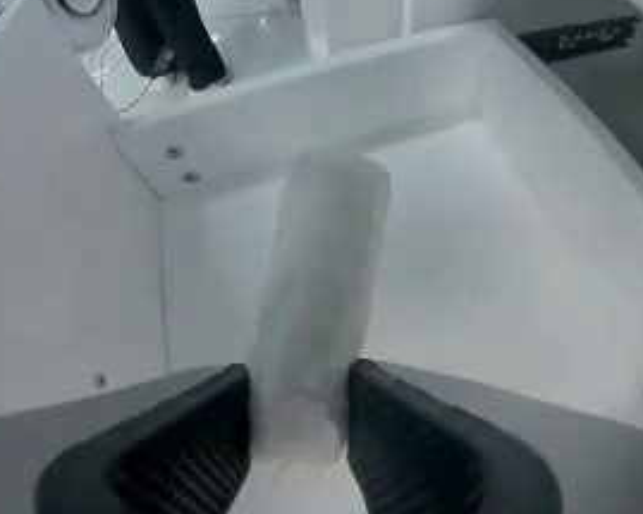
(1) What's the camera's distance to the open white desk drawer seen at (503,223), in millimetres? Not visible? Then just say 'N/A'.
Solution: 237
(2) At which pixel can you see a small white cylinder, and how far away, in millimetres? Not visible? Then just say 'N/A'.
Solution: (323,259), 101 mm
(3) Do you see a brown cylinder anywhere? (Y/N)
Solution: N.
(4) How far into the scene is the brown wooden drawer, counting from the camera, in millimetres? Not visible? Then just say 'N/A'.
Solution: N/A
